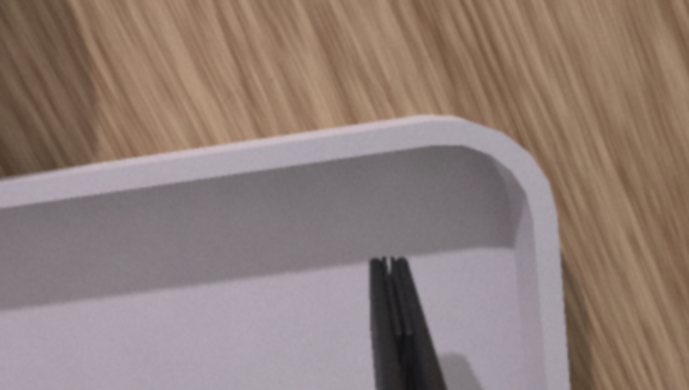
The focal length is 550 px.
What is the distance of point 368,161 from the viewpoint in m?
0.160

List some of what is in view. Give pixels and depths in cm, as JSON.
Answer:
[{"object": "tray", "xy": [135, 358], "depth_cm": 17.3}]

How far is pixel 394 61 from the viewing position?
15.7 centimetres

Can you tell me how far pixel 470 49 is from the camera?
0.156 meters

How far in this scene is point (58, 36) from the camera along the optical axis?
6.18 inches

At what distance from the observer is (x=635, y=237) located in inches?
6.54

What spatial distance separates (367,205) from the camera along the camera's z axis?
0.162 m

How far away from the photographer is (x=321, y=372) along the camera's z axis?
173 millimetres
